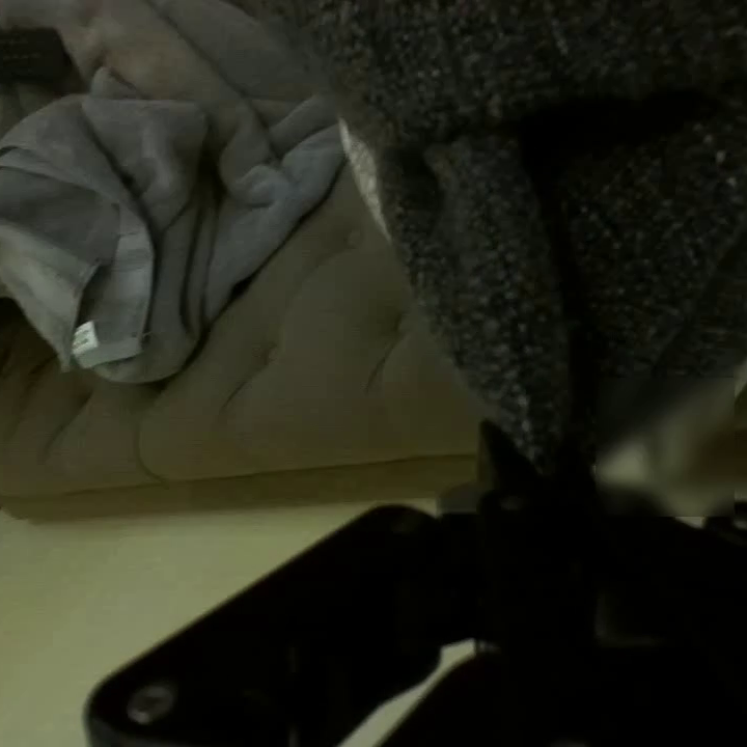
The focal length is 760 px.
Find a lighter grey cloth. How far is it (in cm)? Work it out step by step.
Location: (138, 198)
Edge pixels: (40, 110), (224, 305)
Size in pixels = sqrt((224 - 40)^2 + (305 - 110)^2) = 268 px
Physical size: about 24.2 cm
Depth = focal length * physical size / size in pixels = 760 * 24.2 / 268 = 68.6 cm
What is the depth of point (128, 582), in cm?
89.7
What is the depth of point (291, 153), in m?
0.741
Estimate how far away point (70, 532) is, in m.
1.041
